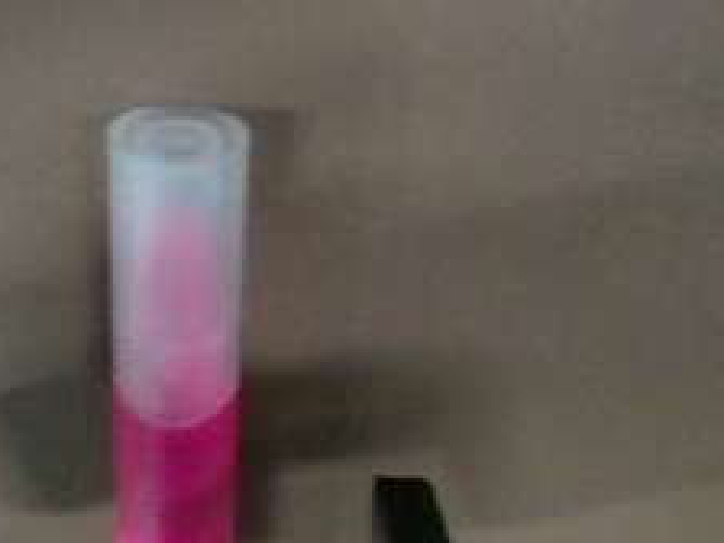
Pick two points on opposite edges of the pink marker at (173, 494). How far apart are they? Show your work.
Actual size ~ 1.6 cm
Endpoints: (114, 494), (237, 494)
Apparent size = 237 - 114 = 123 px
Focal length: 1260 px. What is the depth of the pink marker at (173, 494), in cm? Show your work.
Distance = focal length * actual size / apparent size = 1260 * 1.6 / 123 = 16.4 cm
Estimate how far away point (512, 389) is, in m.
0.160
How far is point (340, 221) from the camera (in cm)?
15.1
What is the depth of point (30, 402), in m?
0.166
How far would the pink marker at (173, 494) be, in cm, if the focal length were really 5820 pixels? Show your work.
Distance = focal length * actual size / apparent size = 5820 * 1.6 / 123 = 75.7 cm
